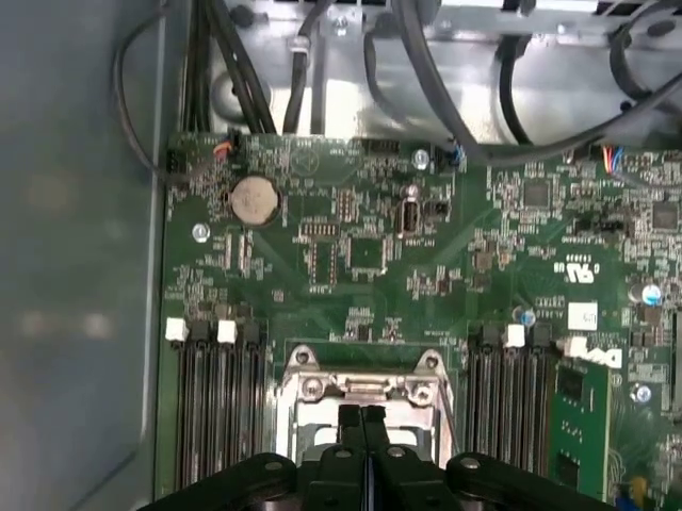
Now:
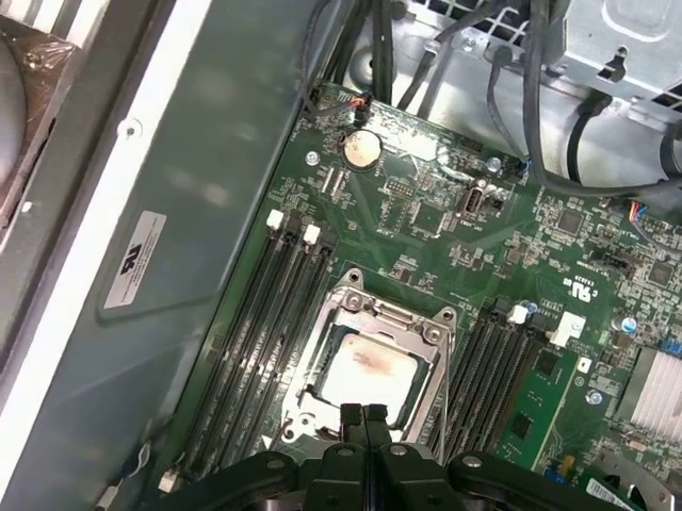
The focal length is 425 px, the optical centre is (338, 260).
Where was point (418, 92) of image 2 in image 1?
[303, 103]
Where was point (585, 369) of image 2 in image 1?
[618, 363]
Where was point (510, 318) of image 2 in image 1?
[507, 344]
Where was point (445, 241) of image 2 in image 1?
[396, 272]
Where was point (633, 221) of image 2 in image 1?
[612, 171]
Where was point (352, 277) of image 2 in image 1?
[300, 357]
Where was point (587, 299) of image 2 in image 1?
[590, 279]
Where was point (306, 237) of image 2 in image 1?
[221, 339]
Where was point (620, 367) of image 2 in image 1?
[659, 345]
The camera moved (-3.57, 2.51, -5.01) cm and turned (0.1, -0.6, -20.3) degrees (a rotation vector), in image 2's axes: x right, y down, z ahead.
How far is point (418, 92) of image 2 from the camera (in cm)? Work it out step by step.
In image 1: (303, 103)
Lens distortion: small
Without the rotation = (303, 103) rotated by (-0.1, 0.6, 20.3) degrees = (364, 102)
Shift in x = 364 - 418 = -54 px
Pixels from centre = 364 - 338 = 26 px
Depth = (focal length × move right - pixels from centre × move ahead) / shift = (425 × (-3.57) - 26 × (-5.01)) / (-54) = (-1517.25 - (-130.26)) / (-54) = -1386.99 / (-54) = 25.7 cm
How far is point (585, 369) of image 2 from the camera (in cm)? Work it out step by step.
In image 1: (618, 363)
Lens distortion: small
Without the rotation = (618, 363) rotated by (-0.1, 0.6, 20.3) degrees = (571, 457)
Shift in y = 457 - 369 = 88 px
Pixels from centre = 457 - 260 = 197 px
Depth = (focal length × move down - pixels from centre × move ahead) / shift = (425 × 2.51 - 197 × (-5.01)) / 88 = (1066.75 - (-986.97)) / 88 = 2053.72 / 88 = 23.3 cm
